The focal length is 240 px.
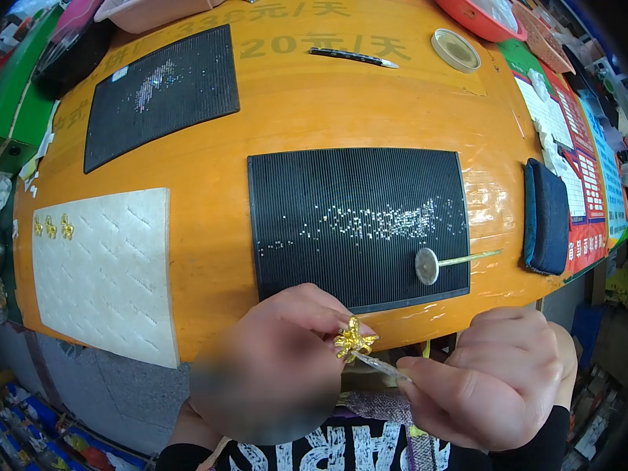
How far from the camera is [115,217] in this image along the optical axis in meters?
0.172

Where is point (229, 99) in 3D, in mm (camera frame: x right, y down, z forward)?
(-75, -126, 187)

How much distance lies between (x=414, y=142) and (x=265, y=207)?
150mm

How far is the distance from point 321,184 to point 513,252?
0.234 meters

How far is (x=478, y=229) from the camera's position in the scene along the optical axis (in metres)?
0.207

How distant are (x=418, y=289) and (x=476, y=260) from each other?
0.079 metres

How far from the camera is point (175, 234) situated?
0.617 ft

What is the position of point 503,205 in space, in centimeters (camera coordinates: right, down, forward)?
(21.4, -3.6, 20.8)

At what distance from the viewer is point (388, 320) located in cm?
19.9

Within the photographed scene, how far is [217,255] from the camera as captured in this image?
0.190 metres

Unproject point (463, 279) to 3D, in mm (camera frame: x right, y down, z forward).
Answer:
(146, 40, 199)

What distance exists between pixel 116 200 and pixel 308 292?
0.199m

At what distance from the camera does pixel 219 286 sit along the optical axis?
0.621 ft

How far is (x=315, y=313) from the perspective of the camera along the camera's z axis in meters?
0.119

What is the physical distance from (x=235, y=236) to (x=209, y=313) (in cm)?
7.2

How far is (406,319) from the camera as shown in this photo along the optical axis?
0.200 metres

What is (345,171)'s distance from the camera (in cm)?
19.6

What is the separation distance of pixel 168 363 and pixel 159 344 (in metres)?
0.021
